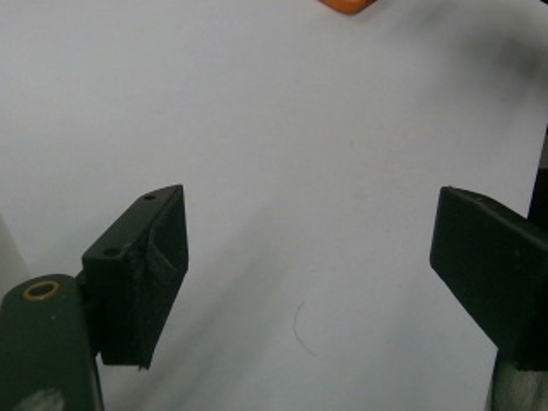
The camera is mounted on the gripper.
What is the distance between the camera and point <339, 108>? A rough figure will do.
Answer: 24cm.
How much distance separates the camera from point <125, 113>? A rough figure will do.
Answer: 19cm.
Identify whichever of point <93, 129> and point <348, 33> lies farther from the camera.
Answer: Point <348, 33>.
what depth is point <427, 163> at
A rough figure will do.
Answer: 23cm.
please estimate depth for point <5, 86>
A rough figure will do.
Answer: 18cm.
